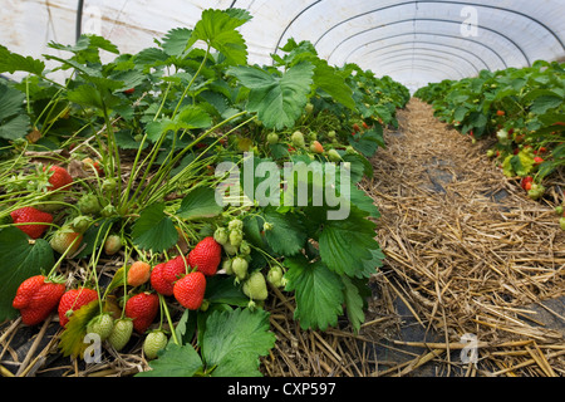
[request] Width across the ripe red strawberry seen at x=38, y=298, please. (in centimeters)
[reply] 3.3 centimeters
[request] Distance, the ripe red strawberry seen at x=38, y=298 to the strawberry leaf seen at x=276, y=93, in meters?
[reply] 0.273 meters
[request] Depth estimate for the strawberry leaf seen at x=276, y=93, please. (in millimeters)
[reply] 334 millimeters
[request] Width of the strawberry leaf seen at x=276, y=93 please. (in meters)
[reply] 0.082 meters
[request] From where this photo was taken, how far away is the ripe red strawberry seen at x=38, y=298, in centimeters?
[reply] 26.6 centimeters
